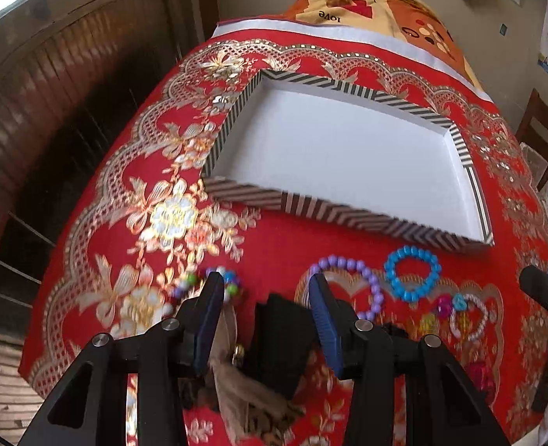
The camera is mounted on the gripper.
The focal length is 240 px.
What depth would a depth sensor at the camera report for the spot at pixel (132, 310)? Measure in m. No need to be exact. approximately 0.19 m
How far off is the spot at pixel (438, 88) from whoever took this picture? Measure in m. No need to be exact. approximately 0.37 m
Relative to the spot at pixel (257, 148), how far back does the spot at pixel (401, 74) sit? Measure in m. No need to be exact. approximately 0.09 m
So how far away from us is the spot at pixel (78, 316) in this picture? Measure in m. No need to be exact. approximately 0.18 m
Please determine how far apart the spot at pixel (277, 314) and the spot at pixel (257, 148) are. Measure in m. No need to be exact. approximately 0.19 m
